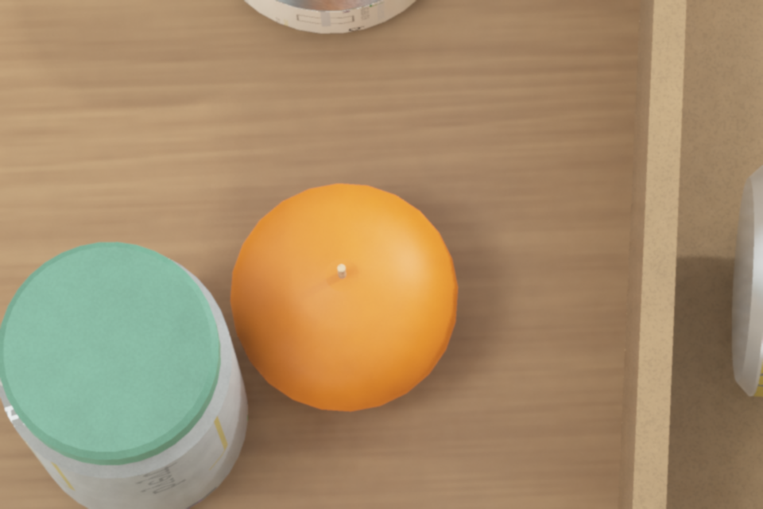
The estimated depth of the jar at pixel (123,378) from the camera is 91.6 centimetres.
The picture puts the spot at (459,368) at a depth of 103.8 centimetres.
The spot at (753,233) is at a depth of 97.4 centimetres.
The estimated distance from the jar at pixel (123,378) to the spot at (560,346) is 18.3 centimetres.
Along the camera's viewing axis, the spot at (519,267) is 104.5 centimetres out.
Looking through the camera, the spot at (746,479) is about 102.6 centimetres away.
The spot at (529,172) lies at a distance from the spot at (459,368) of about 7.1 centimetres.
